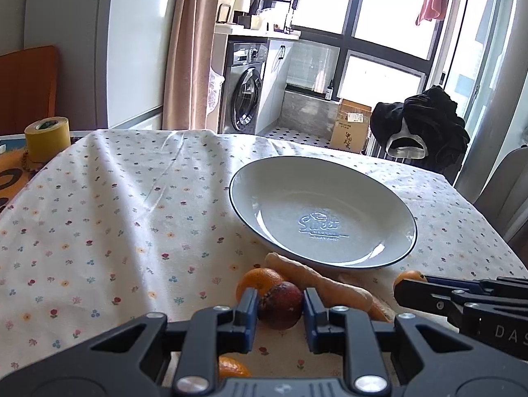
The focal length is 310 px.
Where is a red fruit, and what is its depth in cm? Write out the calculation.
Location: (281, 305)
Edges: (266, 293), (298, 319)
Size in pixels = √((298 - 266)² + (319 - 293)²) = 41 px
Real size ≈ 1.9 cm
Distance = focal length · real size / size in pixels = 310 · 1.9 / 41 = 14.4 cm
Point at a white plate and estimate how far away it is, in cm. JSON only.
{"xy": [322, 213], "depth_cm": 36.3}
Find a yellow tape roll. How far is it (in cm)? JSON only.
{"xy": [47, 137], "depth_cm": 34.9}
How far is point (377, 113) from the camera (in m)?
1.206
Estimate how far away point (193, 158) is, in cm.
43.8
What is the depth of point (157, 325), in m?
0.083
